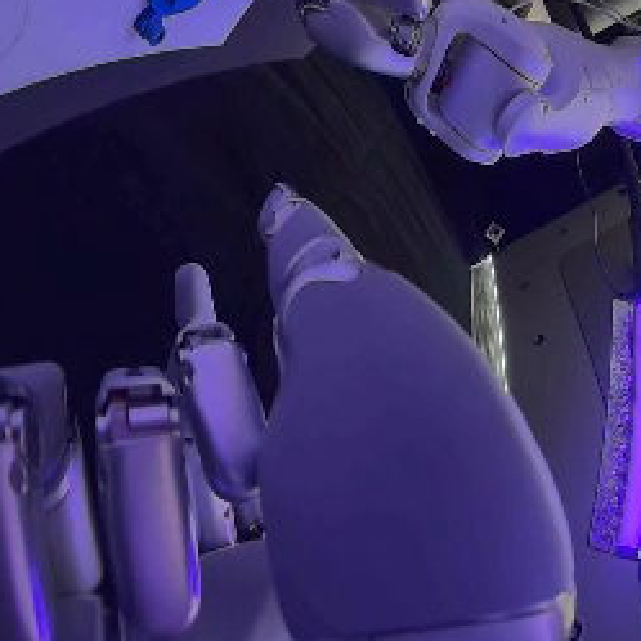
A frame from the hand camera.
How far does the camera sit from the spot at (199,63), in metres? 0.413
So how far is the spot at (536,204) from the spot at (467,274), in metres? 0.751
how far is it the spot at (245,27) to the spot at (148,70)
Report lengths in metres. 0.164
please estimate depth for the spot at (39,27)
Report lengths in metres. 0.148
